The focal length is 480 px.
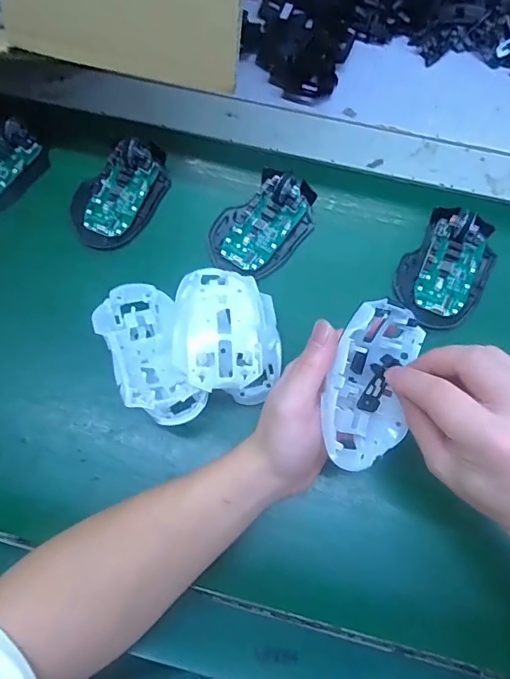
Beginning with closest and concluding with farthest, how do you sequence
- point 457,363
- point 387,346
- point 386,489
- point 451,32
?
point 457,363 → point 387,346 → point 386,489 → point 451,32

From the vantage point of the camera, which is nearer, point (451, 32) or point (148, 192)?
point (148, 192)

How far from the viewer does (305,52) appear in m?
0.52

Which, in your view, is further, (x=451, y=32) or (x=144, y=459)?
(x=451, y=32)

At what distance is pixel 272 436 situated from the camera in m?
0.32

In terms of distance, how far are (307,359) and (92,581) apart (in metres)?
0.20

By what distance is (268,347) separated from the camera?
395mm

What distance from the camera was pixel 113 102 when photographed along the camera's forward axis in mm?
491

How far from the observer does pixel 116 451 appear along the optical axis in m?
0.39

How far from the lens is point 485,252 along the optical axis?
44.8 cm

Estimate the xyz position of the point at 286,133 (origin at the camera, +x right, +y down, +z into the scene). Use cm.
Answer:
(3.1, -20.3, 49.0)

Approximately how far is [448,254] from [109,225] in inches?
12.22

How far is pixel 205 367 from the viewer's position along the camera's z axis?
0.35 meters

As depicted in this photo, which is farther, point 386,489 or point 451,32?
point 451,32

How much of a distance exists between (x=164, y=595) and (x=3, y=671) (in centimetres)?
10.2

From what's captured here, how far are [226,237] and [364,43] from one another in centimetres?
26.3

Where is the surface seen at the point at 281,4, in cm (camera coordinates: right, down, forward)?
(2.9, -36.1, 54.5)

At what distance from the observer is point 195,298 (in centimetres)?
35.9

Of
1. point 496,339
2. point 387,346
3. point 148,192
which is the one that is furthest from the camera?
point 148,192

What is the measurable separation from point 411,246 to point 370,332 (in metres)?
0.15

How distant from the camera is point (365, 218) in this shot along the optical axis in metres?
0.46

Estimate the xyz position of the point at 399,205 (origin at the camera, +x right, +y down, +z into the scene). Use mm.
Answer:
(138, -126, 468)

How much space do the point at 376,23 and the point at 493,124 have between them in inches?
6.39
